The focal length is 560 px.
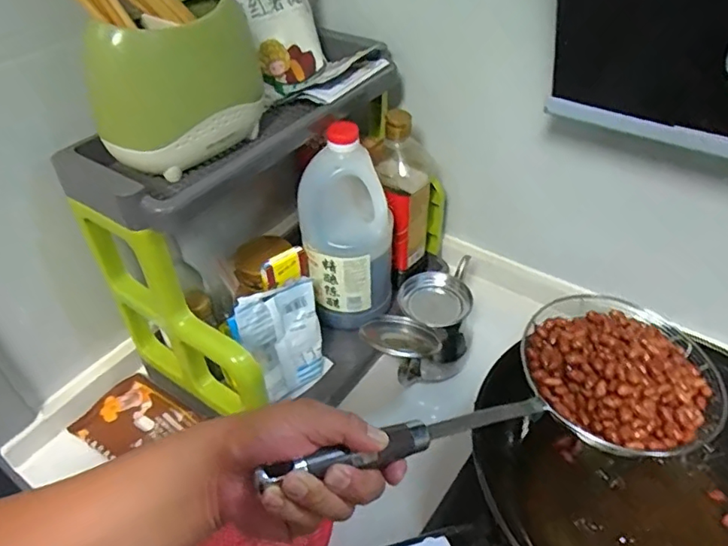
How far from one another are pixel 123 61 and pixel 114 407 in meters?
0.406

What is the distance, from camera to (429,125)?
2.705ft

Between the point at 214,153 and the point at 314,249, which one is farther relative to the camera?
the point at 314,249

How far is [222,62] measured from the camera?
0.586 metres

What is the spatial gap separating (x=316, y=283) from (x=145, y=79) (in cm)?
31.2

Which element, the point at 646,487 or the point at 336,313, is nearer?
the point at 646,487

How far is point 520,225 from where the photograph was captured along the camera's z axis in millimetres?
915

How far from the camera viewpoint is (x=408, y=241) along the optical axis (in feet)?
2.579

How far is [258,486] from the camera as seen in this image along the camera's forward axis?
328mm

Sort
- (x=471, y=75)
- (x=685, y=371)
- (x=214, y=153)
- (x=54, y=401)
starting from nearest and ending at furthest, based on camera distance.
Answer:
(x=685, y=371) → (x=214, y=153) → (x=54, y=401) → (x=471, y=75)

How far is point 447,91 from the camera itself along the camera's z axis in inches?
31.46

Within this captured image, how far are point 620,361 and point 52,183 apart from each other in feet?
1.845

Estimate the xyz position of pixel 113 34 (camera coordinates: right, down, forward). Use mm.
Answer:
(-211, -200, 467)

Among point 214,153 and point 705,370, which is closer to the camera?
point 705,370

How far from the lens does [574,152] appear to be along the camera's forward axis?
751 mm

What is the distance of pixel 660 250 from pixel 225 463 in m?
0.736

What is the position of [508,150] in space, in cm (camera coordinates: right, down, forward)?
(22.3, -18.9, 85.7)

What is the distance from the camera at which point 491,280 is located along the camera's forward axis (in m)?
0.888

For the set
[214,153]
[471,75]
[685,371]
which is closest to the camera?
[685,371]

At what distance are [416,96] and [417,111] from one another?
0.021 metres

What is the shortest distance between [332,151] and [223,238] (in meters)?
0.287

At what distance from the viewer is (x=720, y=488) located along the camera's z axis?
53.5 centimetres

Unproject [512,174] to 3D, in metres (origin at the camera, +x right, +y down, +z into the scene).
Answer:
(0.235, -0.156, 0.877)
